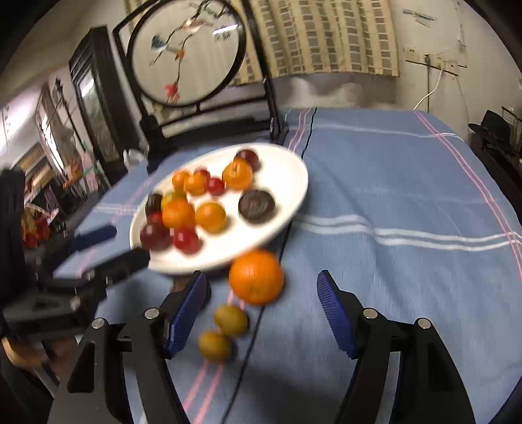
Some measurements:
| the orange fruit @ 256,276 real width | 4.2 centimetres. |
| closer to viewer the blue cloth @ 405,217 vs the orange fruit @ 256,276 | The orange fruit. |
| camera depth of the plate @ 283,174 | 27.4 centimetres. |
